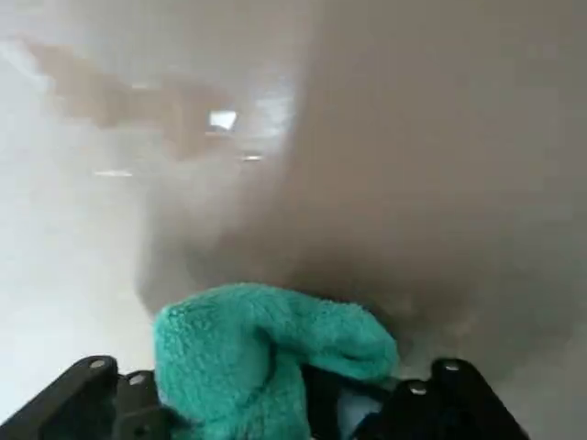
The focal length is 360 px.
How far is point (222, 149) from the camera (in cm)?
10.7
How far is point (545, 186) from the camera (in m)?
0.10
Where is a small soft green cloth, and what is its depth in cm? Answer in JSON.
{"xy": [233, 344], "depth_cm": 10.2}
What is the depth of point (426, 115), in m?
0.10
